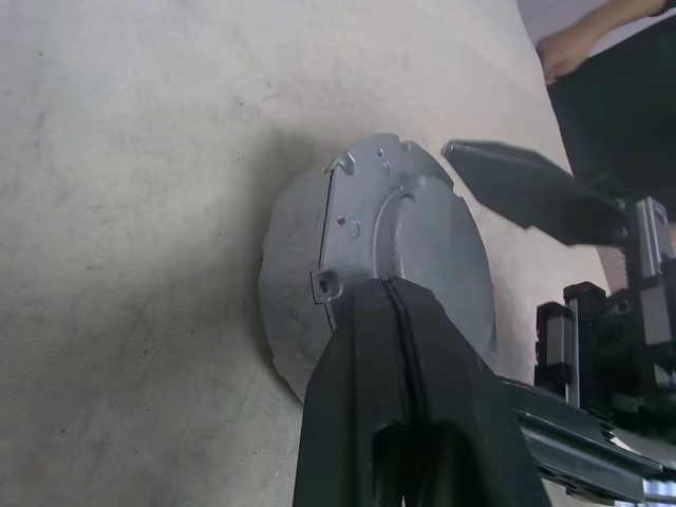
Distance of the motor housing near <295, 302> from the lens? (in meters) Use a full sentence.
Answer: Looking through the camera, the motor housing near <295, 302> is about 0.106 m away.
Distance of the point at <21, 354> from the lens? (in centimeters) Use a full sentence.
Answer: From where the picture was taken, the point at <21, 354> is about 7.9 cm away.
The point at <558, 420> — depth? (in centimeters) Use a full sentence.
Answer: The point at <558, 420> is at a depth of 9.8 cm.
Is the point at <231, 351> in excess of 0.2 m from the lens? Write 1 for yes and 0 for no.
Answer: 0
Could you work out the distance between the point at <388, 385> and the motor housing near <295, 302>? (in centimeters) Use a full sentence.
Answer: The Euclidean distance from the point at <388, 385> to the motor housing near <295, 302> measures 4.8 cm.
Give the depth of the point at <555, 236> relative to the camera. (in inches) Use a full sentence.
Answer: Seen from the camera, the point at <555, 236> lies at a depth of 6.2 in.
